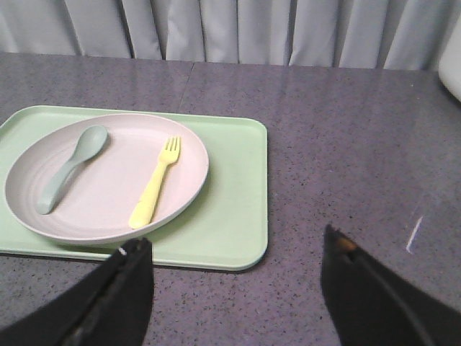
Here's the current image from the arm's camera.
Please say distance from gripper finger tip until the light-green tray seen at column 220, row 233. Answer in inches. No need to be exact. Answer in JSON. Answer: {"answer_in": 10}
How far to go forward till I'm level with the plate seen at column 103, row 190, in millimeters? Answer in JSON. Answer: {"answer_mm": 284}
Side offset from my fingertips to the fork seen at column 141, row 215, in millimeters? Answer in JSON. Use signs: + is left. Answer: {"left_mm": 98}
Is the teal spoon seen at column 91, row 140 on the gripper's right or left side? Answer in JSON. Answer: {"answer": "left"}
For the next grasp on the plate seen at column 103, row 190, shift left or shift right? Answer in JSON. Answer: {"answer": "left"}
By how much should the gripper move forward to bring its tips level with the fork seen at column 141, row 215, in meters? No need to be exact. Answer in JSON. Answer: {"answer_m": 0.24}
